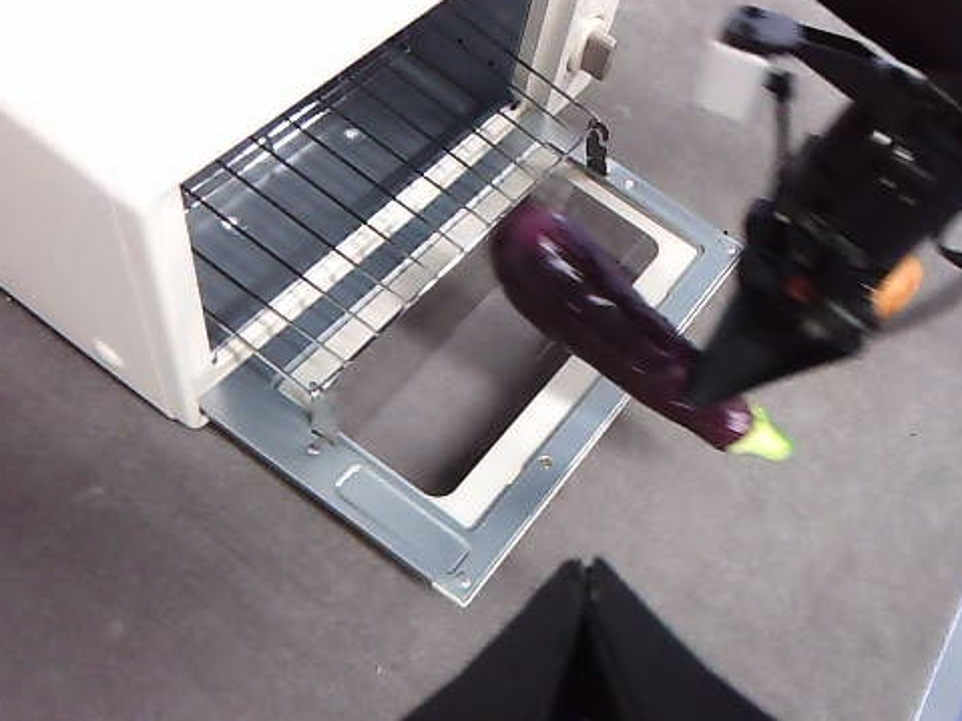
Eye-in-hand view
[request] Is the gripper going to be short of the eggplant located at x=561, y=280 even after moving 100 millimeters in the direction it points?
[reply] yes
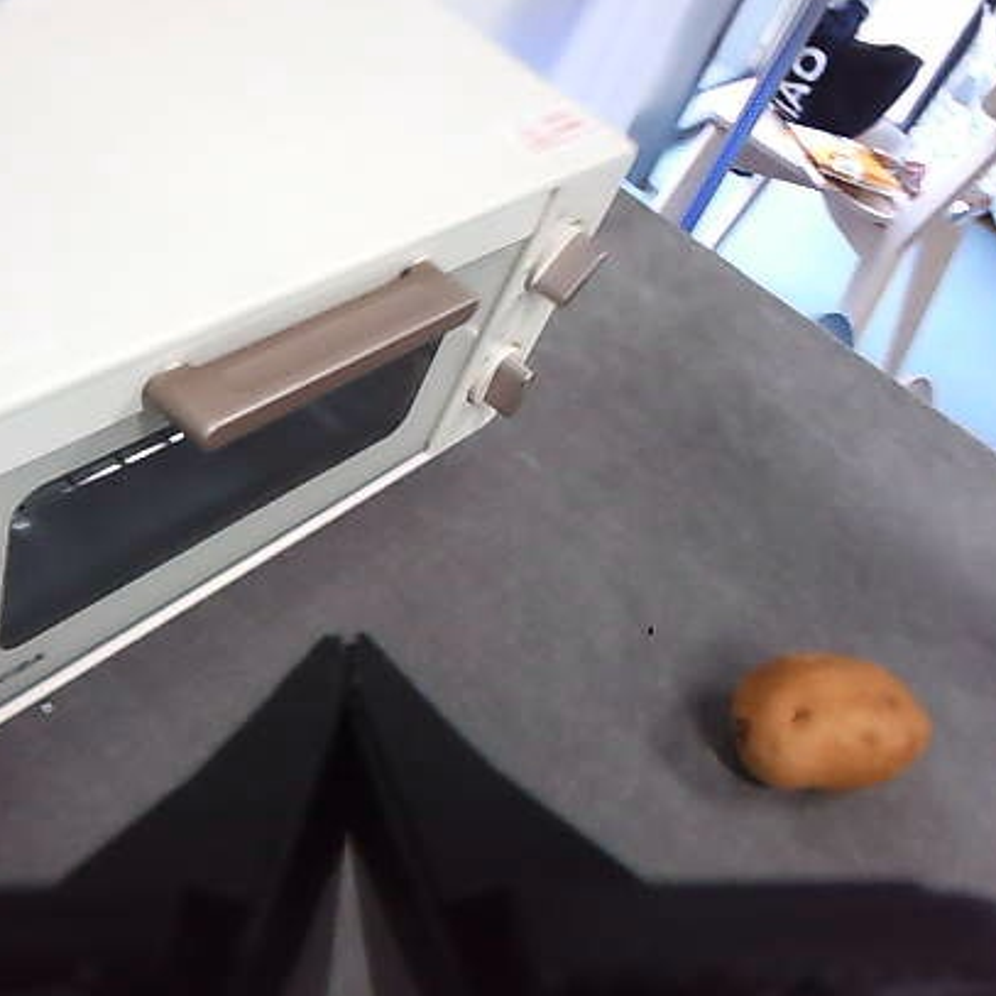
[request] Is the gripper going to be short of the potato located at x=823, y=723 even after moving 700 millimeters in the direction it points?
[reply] no
